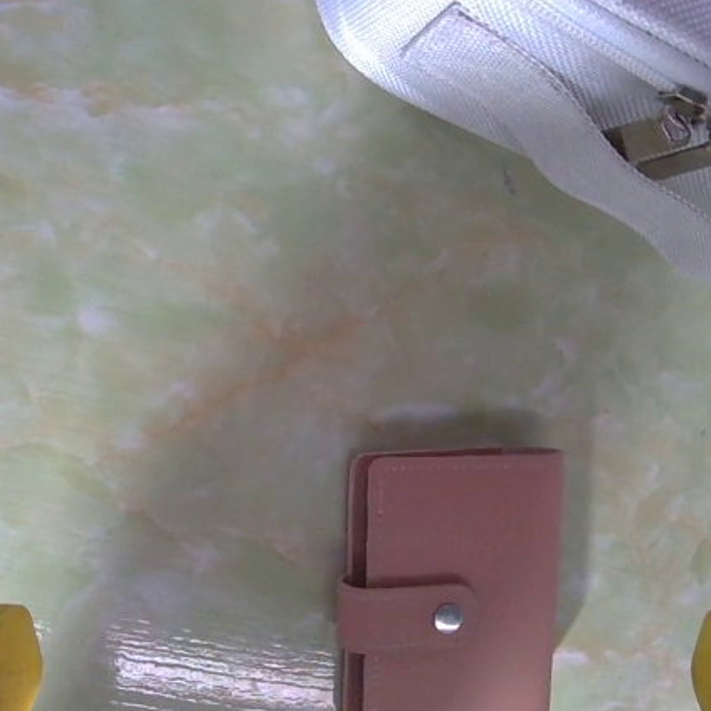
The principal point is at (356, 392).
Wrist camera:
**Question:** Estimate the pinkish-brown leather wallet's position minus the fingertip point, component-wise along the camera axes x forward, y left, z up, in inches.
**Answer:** (4.7, -1.1, -1.4)

